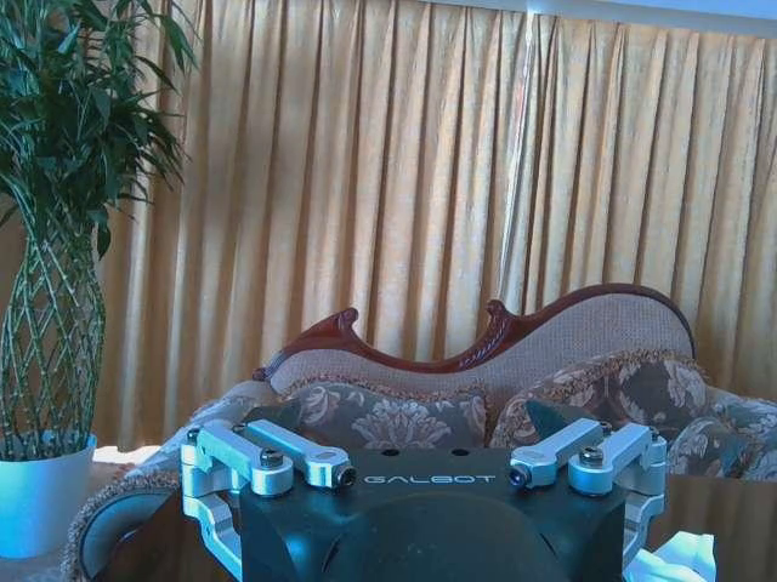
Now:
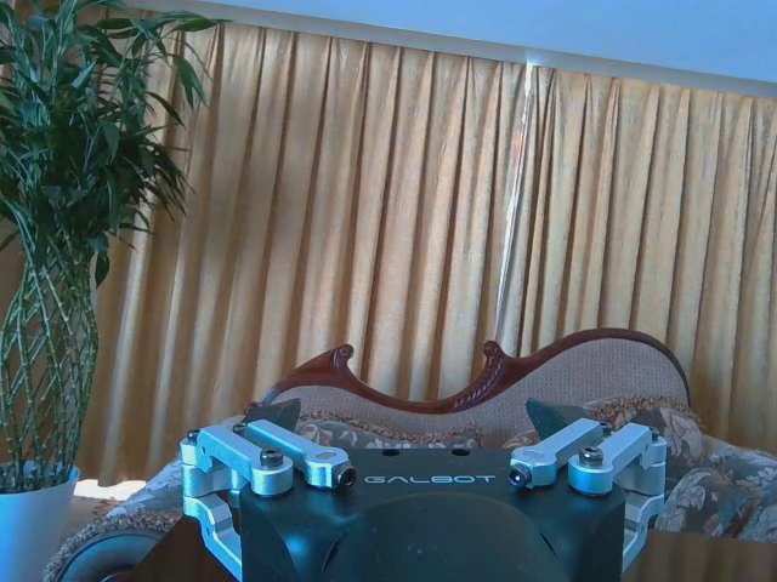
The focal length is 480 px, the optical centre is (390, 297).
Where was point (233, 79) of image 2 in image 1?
[224, 40]
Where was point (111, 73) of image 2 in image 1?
[97, 37]
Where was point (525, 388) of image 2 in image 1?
[529, 346]
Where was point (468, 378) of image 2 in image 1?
[473, 338]
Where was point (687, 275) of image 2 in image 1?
[693, 228]
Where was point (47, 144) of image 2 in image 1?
[38, 114]
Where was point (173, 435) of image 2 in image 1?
[185, 403]
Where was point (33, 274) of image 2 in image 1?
[35, 248]
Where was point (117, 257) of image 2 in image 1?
[117, 229]
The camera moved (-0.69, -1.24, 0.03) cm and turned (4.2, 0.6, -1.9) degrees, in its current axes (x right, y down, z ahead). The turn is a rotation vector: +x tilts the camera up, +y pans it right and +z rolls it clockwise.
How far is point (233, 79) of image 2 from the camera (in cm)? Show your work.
Same point in image 1: (224, 40)
Lens distortion: small
Corrected for the turn = (224, 40) rotated by (-4.2, -0.6, 1.9) degrees = (232, 78)
Disparity in x = 232 - 233 = -1 px, too small to triangulate
Depth ≈ 233.5 cm
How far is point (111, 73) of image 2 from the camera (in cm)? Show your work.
Same point in image 1: (97, 37)
Lens distortion: small
Corrected for the turn = (97, 37) rotated by (-4.2, -0.6, 1.9) degrees = (109, 70)
Disparity in y = 70 - 73 = -3 px, too small to triangulate
Depth ≈ 179.2 cm
